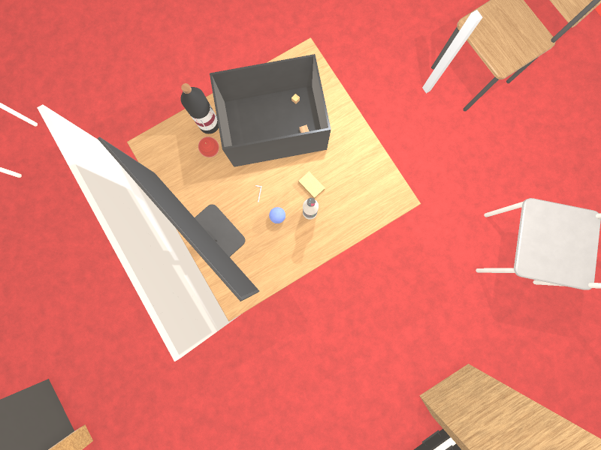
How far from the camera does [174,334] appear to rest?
1073mm

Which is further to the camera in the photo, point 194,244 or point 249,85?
point 249,85

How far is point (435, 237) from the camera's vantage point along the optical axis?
2.400 metres

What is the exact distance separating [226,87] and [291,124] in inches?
11.77

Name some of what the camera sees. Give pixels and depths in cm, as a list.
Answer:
- box (311, 184): 147.0 cm
- monitor (191, 226): 113.7 cm
- ball (277, 215): 141.2 cm
- bottle (199, 109): 130.4 cm

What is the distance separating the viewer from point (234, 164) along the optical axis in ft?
4.843

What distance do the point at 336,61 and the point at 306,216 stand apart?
1.628 m

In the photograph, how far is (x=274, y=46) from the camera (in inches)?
101.61

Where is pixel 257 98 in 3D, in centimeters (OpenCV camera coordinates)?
(-18.6, -54.7, 154.0)

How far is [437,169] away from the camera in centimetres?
245.8

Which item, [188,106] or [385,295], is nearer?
[188,106]

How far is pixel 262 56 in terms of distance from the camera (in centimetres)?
257.1

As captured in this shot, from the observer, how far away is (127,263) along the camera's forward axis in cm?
105.6

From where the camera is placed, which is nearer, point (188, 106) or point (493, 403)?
point (188, 106)

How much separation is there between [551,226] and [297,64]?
1.620 meters

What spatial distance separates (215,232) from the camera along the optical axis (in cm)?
146.2

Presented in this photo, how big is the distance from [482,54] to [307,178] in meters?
1.432

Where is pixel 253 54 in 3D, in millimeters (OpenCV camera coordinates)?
(-339, -1233, 2574)
